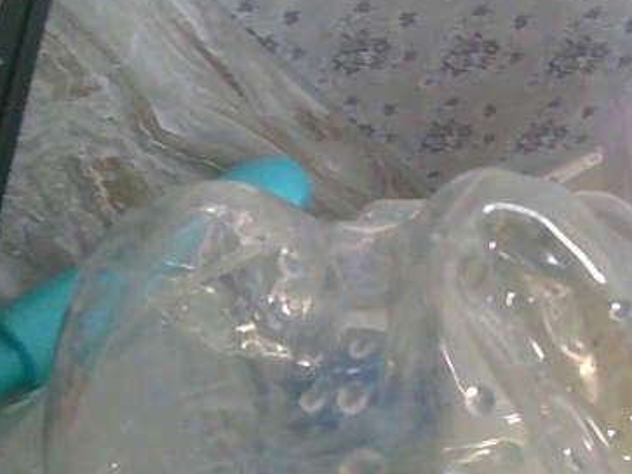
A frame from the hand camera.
[INFO] excess range of the point at (232, 121) relative to the point at (289, 187) (mm): 64
[INFO] point-to-point distance the point at (289, 187)–the point at (232, 121) (mm): 87
[INFO] farther from viewpoint the point at (199, 25) vs the point at (108, 161): point at (199, 25)
